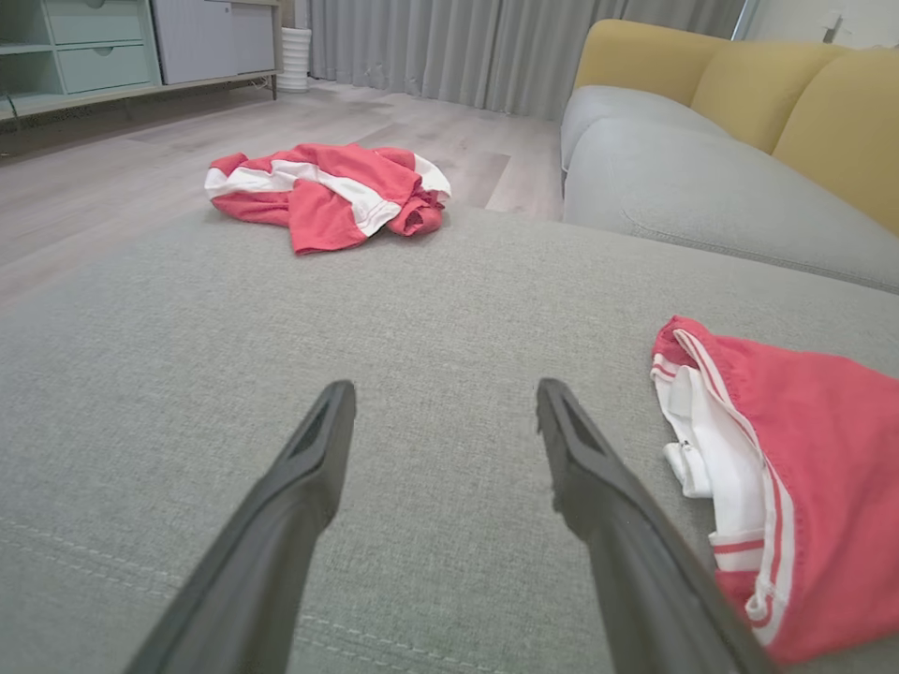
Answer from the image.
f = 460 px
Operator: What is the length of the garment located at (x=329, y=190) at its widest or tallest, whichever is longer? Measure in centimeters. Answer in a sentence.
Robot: The longest side of the garment located at (x=329, y=190) is approximately 21.8 cm.
